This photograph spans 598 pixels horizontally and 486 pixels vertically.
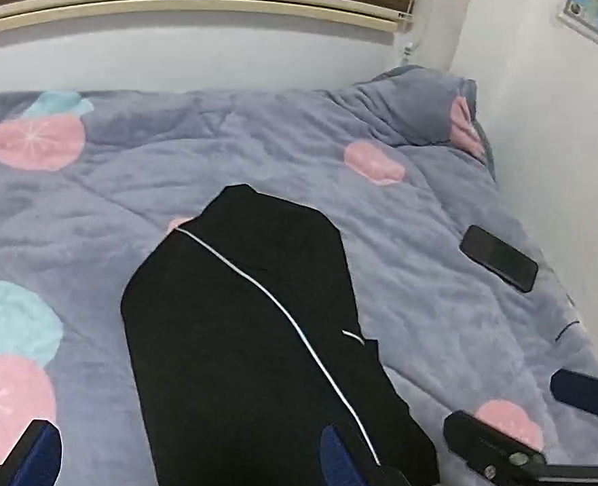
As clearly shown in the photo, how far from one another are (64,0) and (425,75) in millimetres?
783

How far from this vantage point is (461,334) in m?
0.629

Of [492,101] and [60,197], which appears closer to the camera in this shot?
[60,197]

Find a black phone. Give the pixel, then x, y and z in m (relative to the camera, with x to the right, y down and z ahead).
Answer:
(499, 258), at (0.394, 0.014, 0.753)

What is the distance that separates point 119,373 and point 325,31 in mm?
893

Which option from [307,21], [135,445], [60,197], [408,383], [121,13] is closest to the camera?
[135,445]

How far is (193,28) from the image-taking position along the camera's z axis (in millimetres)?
849

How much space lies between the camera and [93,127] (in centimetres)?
77.2

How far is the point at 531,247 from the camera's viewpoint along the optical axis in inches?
30.87

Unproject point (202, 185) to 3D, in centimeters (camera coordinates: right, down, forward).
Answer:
(-16.8, -10.5, 73.8)

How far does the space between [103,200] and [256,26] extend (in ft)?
1.809

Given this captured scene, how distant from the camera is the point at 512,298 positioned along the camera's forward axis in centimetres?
69.5

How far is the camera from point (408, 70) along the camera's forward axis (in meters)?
0.926

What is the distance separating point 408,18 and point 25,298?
1037mm

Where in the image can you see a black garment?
(257, 360)

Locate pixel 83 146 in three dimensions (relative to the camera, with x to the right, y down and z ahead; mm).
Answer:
(-413, -207, 747)

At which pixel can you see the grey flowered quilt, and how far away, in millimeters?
(81, 271), 536 millimeters

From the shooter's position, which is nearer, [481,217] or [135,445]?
[135,445]

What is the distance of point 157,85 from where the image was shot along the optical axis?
0.916 metres

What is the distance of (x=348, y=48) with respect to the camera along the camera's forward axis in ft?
3.274
